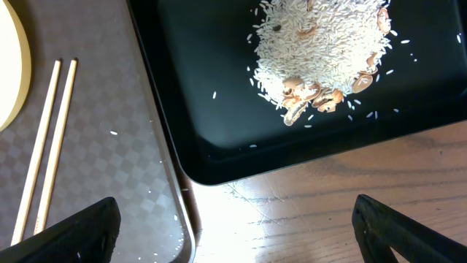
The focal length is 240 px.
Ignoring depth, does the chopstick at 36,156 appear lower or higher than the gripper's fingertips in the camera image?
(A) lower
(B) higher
(B) higher
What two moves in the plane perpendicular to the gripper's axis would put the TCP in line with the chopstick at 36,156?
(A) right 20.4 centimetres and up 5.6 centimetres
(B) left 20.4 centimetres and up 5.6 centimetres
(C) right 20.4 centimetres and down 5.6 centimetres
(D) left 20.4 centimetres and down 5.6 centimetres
(D) left 20.4 centimetres and down 5.6 centimetres
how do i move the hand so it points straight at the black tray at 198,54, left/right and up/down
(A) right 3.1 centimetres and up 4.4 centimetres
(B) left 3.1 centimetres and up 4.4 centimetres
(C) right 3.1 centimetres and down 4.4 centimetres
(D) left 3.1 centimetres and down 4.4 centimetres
(B) left 3.1 centimetres and up 4.4 centimetres
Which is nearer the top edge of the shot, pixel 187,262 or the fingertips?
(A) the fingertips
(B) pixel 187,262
(A) the fingertips
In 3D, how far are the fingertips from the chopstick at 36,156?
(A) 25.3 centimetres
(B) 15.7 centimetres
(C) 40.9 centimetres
(A) 25.3 centimetres
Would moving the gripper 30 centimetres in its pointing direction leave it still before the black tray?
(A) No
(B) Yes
(A) No
